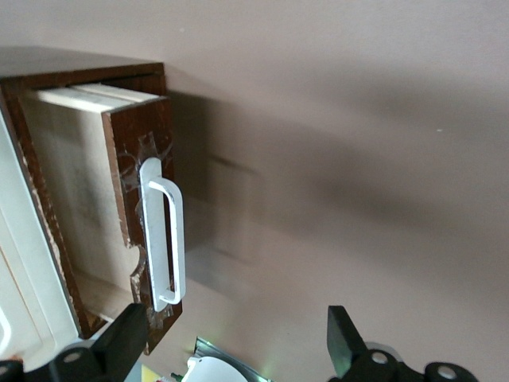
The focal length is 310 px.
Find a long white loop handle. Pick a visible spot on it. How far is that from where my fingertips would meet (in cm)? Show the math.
Where the fingertips would meet: at (234, 294), depth ≈ 16.3 cm
Long white loop handle: at (164, 235), depth ≈ 36.8 cm
Ahead = object depth − fingertip depth = 36.8 − 16.3 = 20.5 cm
Right of the fingertips ≈ -9.9 cm
Down from the fingertips ≈ -0.4 cm
Straight-line distance = √(ahead² + right² + down²) = √(20.5² + (-9.9)² + (-0.4)²) = 22.8 cm
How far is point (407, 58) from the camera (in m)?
0.303
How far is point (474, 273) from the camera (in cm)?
37.1
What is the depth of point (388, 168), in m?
0.359
